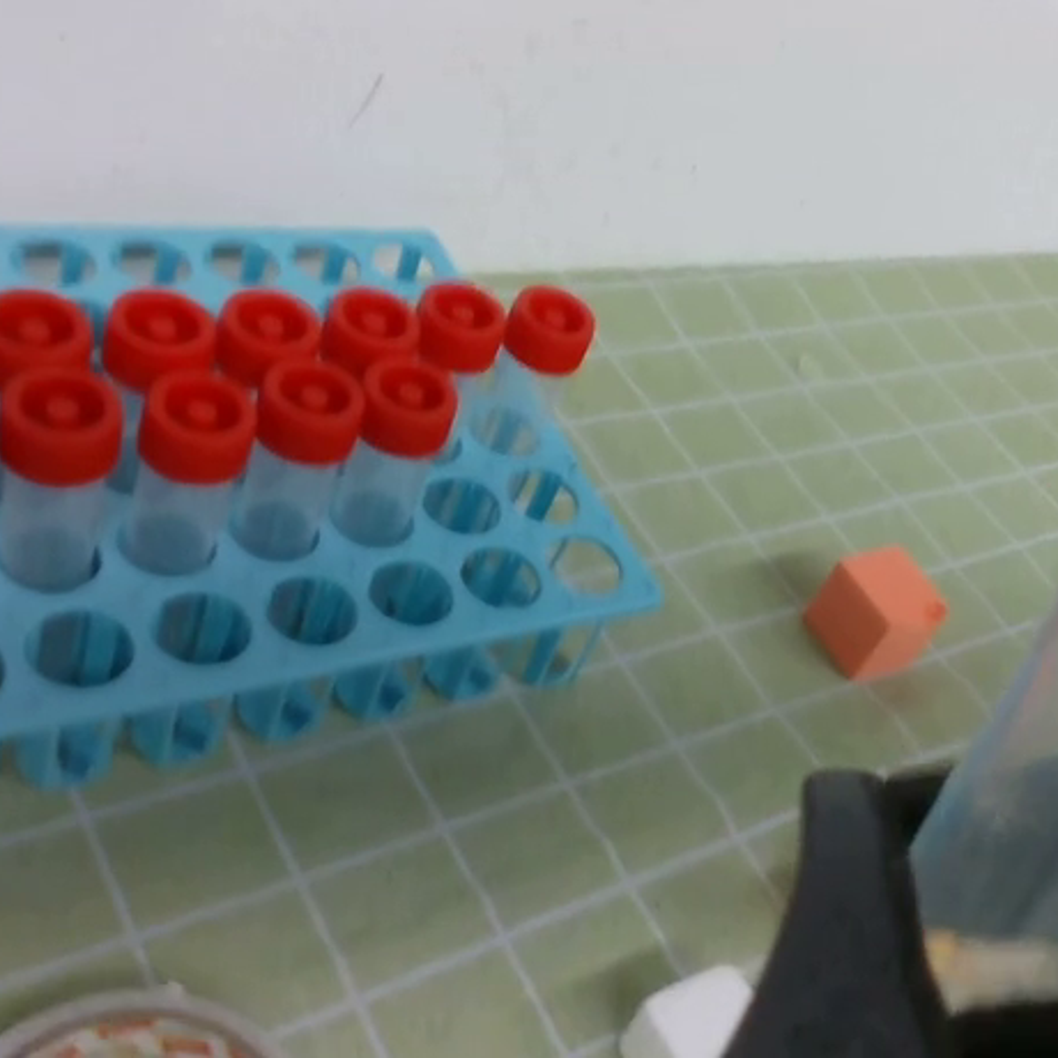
Operator: check: width of the orange cube at pixel (872, 612) < 12 centimeters? (Y/N)
Robot: Y.
